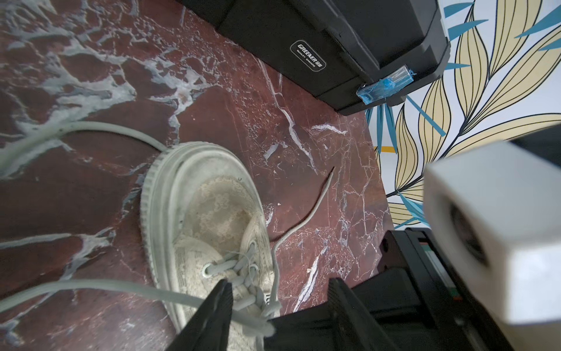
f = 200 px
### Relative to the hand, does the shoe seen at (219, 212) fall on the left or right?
left

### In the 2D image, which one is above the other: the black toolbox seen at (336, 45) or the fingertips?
the black toolbox seen at (336, 45)

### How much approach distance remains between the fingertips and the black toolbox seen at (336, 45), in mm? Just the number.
216

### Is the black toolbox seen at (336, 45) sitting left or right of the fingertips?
right

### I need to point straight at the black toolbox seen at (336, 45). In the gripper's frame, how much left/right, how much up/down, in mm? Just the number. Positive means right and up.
[68, 111]

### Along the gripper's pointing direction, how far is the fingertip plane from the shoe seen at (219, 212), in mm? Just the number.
71

